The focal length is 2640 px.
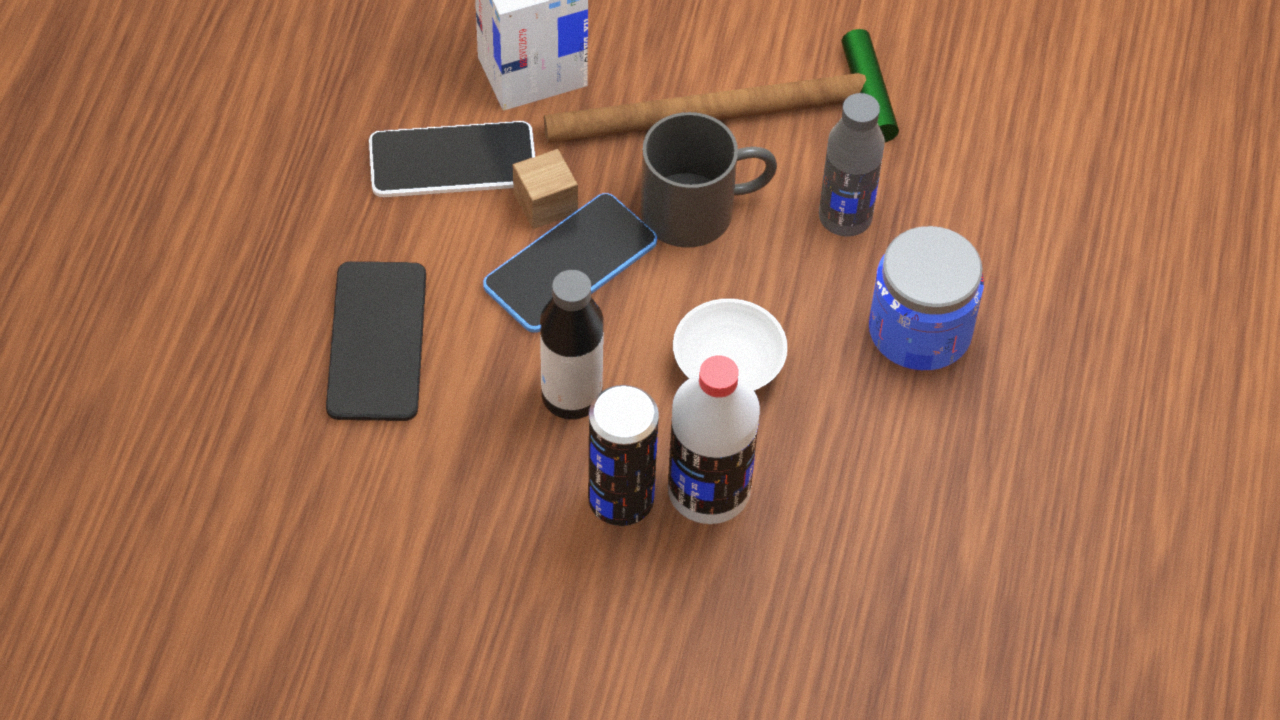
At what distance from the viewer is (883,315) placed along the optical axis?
7.086 feet

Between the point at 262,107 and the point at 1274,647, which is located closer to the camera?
the point at 1274,647

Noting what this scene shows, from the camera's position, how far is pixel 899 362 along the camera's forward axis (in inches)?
86.18

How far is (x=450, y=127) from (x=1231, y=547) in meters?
0.759

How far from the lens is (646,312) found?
222.2 centimetres

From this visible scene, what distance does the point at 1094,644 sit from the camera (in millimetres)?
2059

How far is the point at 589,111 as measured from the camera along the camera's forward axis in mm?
2308

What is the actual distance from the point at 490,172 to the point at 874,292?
360 mm

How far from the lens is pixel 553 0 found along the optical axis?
7.352 feet

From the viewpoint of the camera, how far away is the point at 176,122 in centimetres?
232.3

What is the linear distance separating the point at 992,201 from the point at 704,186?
27.3cm

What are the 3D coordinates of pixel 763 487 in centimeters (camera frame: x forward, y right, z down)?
(213.1, 10.0, 10.3)

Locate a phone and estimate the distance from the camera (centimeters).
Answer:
[570, 245], 224.9 centimeters

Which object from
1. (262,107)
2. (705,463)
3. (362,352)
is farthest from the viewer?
(262,107)

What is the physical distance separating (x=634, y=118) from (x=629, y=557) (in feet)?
1.398

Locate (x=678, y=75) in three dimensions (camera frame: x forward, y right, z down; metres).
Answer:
(2.364, 0.034, -0.255)

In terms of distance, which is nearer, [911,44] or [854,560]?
[854,560]

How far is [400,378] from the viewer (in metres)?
2.171
